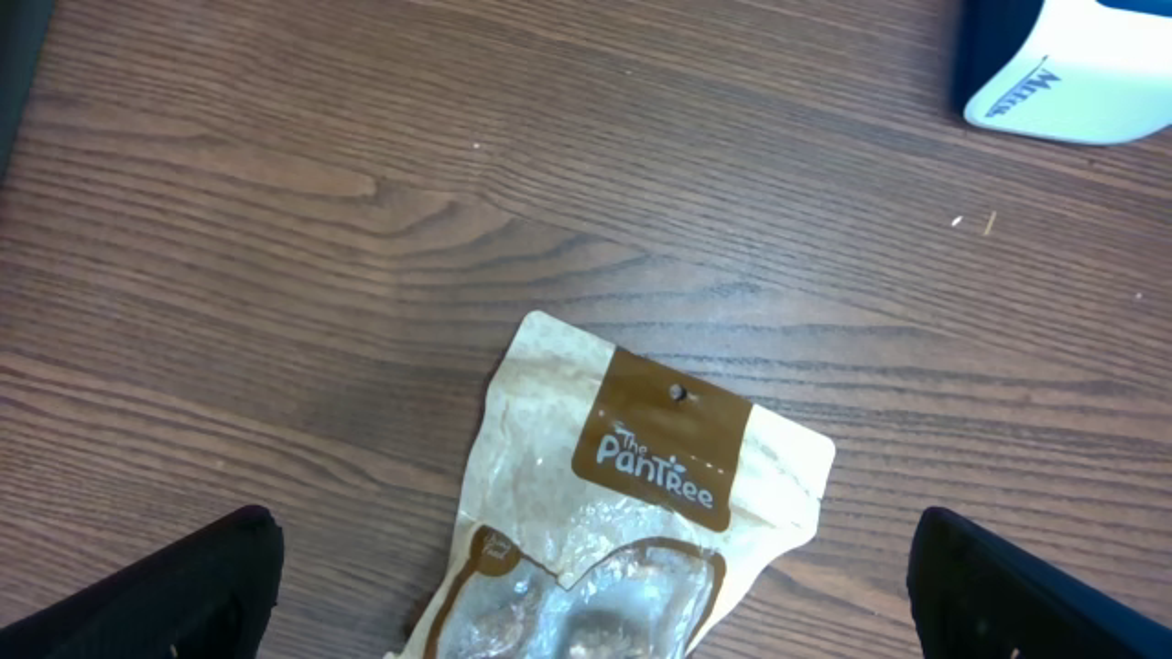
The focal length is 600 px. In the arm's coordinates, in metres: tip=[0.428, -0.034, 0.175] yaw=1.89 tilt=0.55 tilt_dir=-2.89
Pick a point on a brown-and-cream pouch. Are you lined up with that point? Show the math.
Brown-and-cream pouch: pixel (645, 484)
Spot straight below the gripper: (569, 444)
Error right in the image ≈ 0.032 m
Error up in the image ≈ -0.016 m
Image right, in the arm's axes = (cos(yaw), sin(yaw)) = (cos(1.89), sin(1.89)) = (-0.314, 0.949)
Image up, in the arm's axes = (-sin(yaw), cos(yaw)) = (-0.949, -0.314)
Move = error right × image right + error up × image up = 0.032 × (-0.314, 0.949) + (-0.016) × (-0.949, -0.314) = (0.005, 0.035) m
New position = tip + move = (0.428, -0.034) + (0.005, 0.035) = (0.433, 0.001) m
Length of the move = √(0.005² + 0.035²) = 0.035 m
Lined up (within 0.02 m)? 0.035 ≥ 0.02, so no
